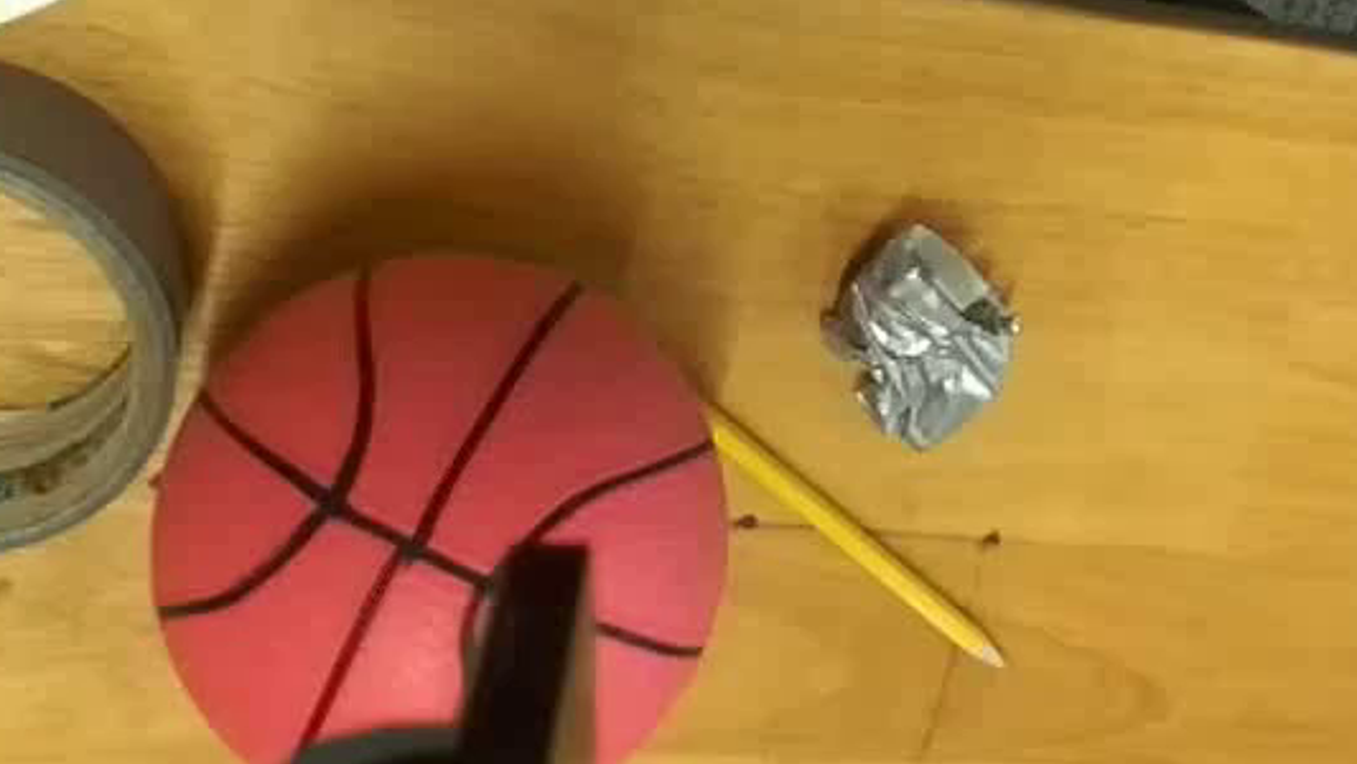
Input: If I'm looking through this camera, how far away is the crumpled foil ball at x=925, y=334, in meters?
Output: 0.446m
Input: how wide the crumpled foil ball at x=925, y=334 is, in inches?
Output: 2.0in
